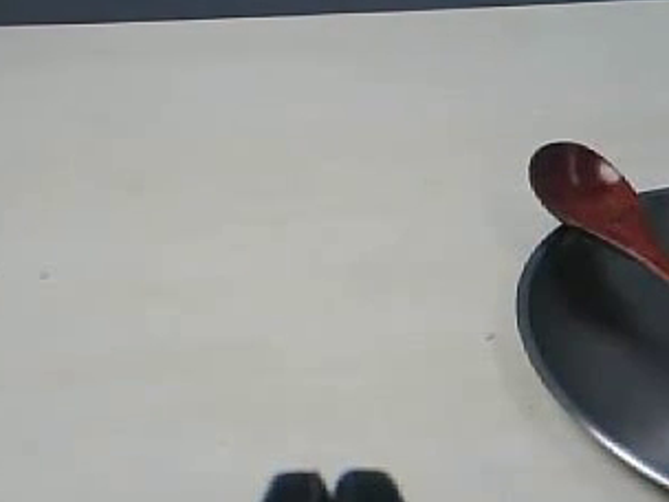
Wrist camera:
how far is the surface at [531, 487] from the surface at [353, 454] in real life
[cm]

~5.8 cm

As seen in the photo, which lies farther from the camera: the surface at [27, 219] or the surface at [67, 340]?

The farther one is the surface at [27, 219].

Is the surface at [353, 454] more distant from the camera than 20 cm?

Yes.

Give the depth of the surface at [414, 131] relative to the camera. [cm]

The surface at [414, 131] sits about 54.7 cm away.

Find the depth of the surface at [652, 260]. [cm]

That's 41.5 cm.

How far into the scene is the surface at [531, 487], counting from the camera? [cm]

About 34.6 cm from the camera.

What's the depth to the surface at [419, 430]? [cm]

Close to 36.7 cm.

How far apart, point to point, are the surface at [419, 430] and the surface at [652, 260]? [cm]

About 11.9 cm.

